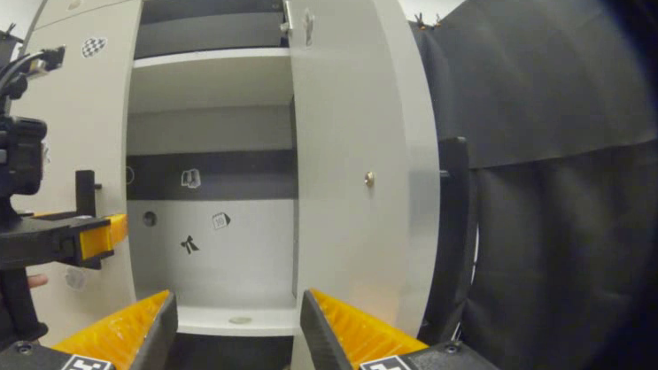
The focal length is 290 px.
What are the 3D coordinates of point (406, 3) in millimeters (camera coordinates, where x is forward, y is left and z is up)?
(1084, -473, 961)

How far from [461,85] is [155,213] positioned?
3.932 ft

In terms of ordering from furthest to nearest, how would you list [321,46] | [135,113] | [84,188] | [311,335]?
[135,113]
[84,188]
[321,46]
[311,335]

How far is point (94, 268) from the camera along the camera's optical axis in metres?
0.253

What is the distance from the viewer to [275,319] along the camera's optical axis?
420 mm

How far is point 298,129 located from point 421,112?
0.265 meters

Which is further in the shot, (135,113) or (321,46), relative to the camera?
(135,113)

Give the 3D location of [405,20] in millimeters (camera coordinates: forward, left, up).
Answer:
(101, -40, 78)

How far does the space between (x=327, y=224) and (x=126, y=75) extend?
34.8cm

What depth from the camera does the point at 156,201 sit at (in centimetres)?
58.0

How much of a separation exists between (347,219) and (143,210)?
60.8cm

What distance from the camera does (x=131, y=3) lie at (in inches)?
11.56

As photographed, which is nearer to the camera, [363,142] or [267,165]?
[363,142]

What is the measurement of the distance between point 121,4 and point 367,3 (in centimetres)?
46.9

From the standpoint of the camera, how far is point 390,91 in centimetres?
10.7

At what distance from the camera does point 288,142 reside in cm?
62.8

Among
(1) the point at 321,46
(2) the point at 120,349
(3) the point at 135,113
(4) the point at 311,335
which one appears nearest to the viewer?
(2) the point at 120,349

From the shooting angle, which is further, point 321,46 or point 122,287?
point 122,287

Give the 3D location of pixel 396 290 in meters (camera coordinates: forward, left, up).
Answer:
(0.104, -0.029, -0.046)

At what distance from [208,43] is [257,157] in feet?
1.075

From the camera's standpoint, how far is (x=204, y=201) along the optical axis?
1.968ft

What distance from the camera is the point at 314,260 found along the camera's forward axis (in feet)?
0.858

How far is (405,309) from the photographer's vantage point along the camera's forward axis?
0.332 feet
